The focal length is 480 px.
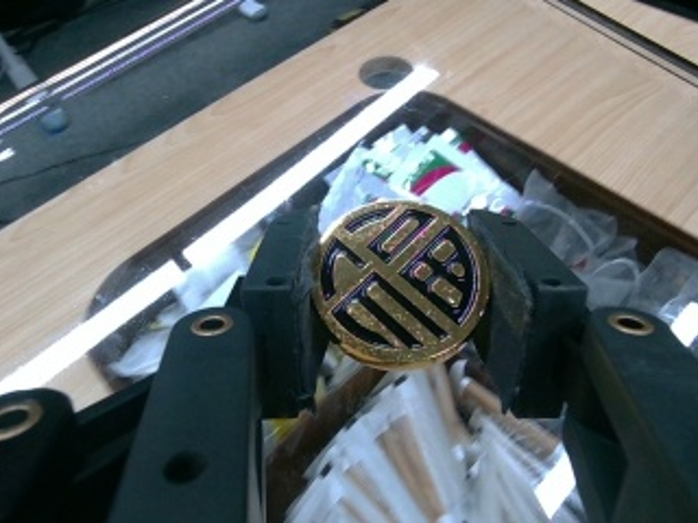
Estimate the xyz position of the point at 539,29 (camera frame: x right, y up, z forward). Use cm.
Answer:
(18.5, 22.5, 45.1)

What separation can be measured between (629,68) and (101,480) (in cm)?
48.7

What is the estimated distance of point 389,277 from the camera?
100 mm

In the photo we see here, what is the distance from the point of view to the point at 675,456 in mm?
49

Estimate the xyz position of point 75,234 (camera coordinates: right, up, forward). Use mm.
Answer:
(-200, 20, 349)

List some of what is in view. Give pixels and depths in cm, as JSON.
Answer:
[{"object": "round gold-and-black knob", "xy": [400, 286], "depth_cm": 9.9}]

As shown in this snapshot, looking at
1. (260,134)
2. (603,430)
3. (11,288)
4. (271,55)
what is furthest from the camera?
(271,55)

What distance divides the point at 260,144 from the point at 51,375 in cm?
22.1

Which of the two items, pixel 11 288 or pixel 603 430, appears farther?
pixel 11 288

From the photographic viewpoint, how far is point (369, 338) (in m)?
0.10

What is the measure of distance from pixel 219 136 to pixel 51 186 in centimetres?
118.2

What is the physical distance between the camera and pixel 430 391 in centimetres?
21.2

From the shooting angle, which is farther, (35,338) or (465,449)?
(35,338)

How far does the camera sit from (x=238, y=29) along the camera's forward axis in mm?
1711

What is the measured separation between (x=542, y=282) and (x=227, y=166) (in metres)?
0.34

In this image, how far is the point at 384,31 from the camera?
0.47 meters

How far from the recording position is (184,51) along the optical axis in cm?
165.3

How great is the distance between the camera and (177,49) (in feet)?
5.46
